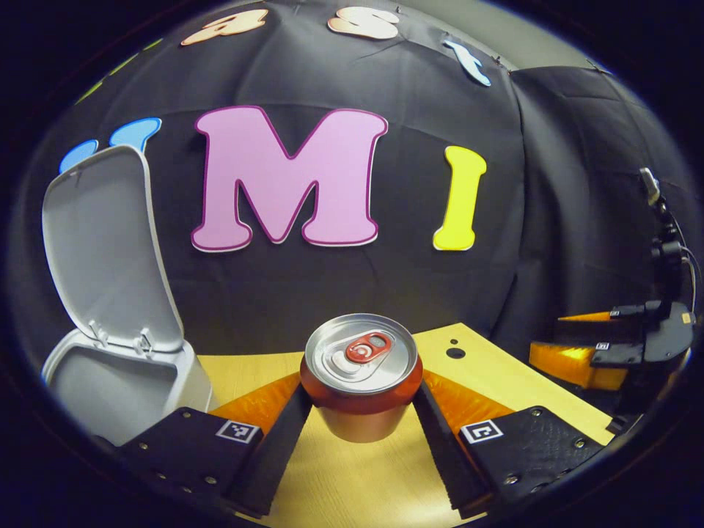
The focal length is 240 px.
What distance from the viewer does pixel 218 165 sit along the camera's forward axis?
32.8cm

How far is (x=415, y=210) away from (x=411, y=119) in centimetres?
23.5

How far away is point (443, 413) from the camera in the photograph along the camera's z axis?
0.261ft

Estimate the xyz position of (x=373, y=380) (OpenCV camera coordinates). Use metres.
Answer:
(0.009, 0.060, 0.094)

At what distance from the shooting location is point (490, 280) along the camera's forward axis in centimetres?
64.8

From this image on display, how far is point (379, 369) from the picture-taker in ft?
0.32

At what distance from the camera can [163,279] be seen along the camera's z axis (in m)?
0.13

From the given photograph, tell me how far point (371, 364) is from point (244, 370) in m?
0.50

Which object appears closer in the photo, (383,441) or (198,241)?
(383,441)

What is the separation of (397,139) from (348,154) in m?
0.12

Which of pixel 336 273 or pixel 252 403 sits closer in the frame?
pixel 252 403

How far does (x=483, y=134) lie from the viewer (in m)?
0.46

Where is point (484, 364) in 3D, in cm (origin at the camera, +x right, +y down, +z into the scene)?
(34.0, 29.5, 48.4)

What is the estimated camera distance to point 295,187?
1.277 ft

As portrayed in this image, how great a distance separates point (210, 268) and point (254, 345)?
0.785ft

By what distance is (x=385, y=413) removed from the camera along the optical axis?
93mm

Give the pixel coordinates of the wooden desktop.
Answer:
(361, 484)

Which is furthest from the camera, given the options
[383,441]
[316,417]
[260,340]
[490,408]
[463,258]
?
[463,258]
